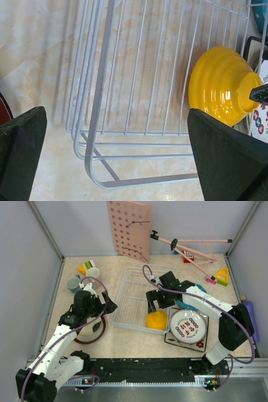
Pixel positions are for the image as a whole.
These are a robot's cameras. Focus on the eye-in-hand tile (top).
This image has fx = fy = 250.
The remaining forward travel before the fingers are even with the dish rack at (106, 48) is 0.053 m.
